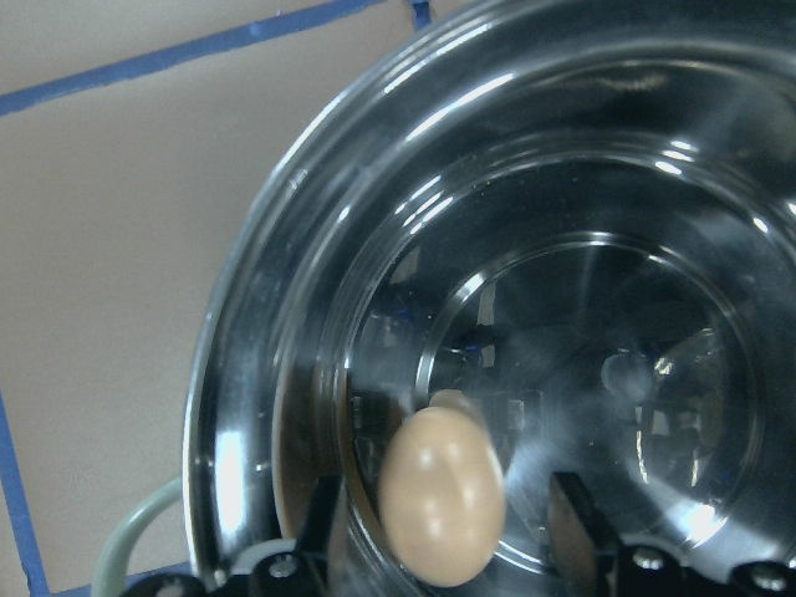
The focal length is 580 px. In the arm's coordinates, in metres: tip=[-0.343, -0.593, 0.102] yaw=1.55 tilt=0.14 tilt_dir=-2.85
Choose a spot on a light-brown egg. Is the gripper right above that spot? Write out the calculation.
Light-brown egg: at (440, 481)
Spot straight below the gripper: (443, 480)
Offset right in the image ≈ -0.001 m
Offset up in the image ≈ -0.001 m
Image right, in the arm's axes = (cos(yaw), sin(yaw)) = (cos(1.55), sin(1.55)) = (0.021, 1.000)
Image up, in the arm's axes = (-sin(yaw), cos(yaw)) = (-1.000, 0.021)
Move = offset right * image right + offset up * image up = -0.001 * (0.021, 1.000) + (-0.001) * (-1.000, 0.021) = (0.001, -0.001) m
Target = tip + move = (-0.343, -0.593) + (0.001, -0.001) = (-0.342, -0.594) m
Distance to move = sqrt(0.001^2 + (-0.001)^2) = 0.001 m
Lined up (within 0.02 m)? 0.001 < 0.02, so yes
